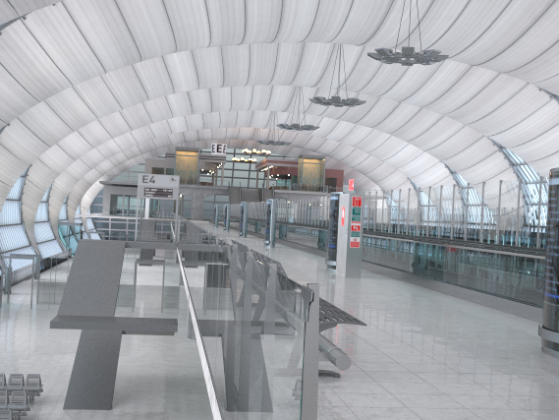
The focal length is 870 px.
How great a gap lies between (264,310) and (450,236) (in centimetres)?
1756

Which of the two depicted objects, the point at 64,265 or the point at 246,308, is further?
the point at 64,265

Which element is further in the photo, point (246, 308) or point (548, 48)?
point (548, 48)

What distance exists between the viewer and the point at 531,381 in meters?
7.13

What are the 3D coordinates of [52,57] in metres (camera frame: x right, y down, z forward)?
(-11.73, -7.89, 45.54)

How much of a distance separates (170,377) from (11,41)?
66.3 feet

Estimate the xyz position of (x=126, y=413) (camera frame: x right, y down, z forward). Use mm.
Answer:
(-4645, 6177, 26717)

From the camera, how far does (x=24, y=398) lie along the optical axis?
83.0 feet

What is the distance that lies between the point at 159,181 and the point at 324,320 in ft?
89.9

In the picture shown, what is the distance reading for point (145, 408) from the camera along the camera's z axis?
90.2 ft

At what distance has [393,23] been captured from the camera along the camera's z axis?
159 ft

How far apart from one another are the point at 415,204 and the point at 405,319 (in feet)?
41.4

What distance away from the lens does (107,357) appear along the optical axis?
3013cm

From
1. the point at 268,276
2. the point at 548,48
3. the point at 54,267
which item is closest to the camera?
the point at 268,276

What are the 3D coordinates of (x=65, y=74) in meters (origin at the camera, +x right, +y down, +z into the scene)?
(-11.55, -7.33, 47.51)

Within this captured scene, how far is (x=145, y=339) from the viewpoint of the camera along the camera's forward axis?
4191cm

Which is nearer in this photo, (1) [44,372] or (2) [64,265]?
(1) [44,372]

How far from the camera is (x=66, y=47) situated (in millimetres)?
45293

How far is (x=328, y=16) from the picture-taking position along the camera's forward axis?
157 feet

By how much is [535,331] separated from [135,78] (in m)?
56.0

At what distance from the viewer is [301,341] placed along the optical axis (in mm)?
2506

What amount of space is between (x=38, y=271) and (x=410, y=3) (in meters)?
26.5

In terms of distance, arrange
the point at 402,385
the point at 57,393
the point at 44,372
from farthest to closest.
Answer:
the point at 44,372, the point at 57,393, the point at 402,385
